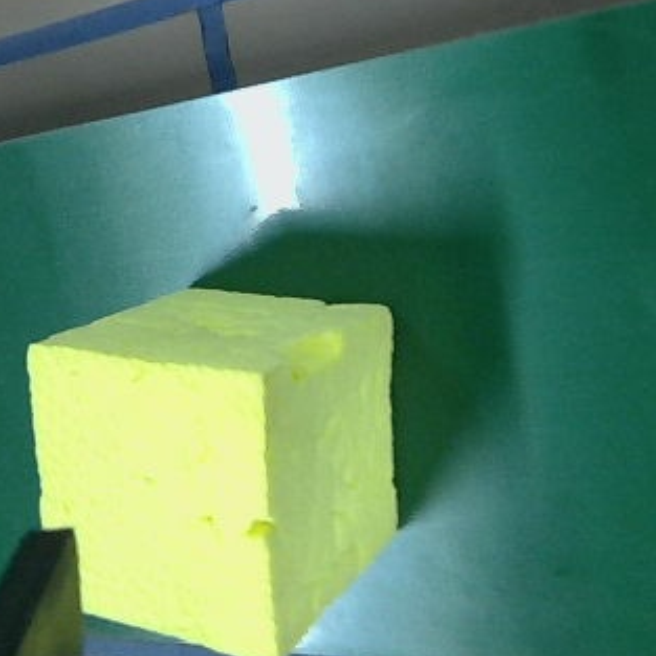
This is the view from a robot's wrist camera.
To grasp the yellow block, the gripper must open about 82 millimetres.
